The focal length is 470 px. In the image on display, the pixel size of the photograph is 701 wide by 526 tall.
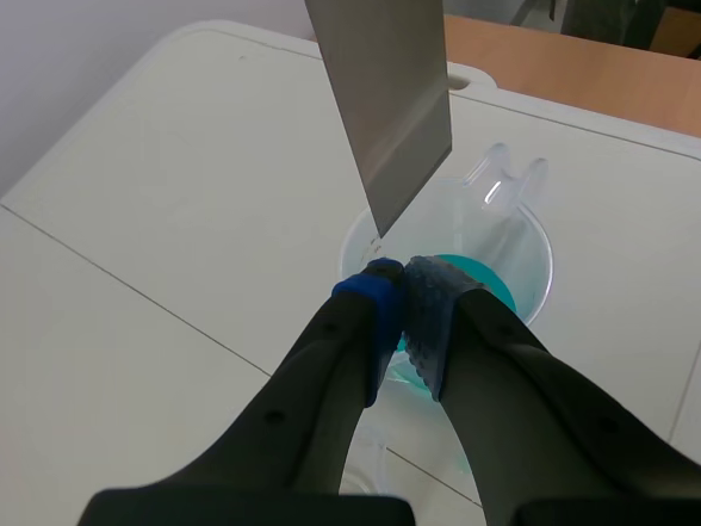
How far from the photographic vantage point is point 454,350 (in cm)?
10.5

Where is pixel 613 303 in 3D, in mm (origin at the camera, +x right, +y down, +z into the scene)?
(154, 24, 270)

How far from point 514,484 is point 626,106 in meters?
0.664

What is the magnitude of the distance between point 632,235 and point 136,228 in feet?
1.187

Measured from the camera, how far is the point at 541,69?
2.175 feet

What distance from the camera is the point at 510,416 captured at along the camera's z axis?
8.2 cm

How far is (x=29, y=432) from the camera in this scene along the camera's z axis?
0.315 meters

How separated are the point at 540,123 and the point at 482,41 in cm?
44.7

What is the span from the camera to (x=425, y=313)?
4.67 inches

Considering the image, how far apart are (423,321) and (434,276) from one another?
0.012 meters

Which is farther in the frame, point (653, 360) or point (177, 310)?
point (177, 310)

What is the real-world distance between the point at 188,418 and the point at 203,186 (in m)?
0.187

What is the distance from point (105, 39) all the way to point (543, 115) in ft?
1.576

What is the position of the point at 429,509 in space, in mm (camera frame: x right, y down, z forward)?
(41, 128, 241)

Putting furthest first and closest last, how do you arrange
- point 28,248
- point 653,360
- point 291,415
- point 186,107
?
point 186,107 → point 28,248 → point 653,360 → point 291,415

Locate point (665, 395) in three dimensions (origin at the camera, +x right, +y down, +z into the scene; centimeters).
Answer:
(16.6, 7.0, 24.1)

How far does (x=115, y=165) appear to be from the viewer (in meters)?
0.424

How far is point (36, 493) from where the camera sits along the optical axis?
293mm

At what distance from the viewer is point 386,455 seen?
0.258 meters

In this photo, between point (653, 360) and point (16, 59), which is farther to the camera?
point (16, 59)

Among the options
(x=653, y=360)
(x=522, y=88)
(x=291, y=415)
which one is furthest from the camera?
(x=522, y=88)

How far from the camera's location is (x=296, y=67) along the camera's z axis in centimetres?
44.0

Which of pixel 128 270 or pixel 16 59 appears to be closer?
pixel 128 270
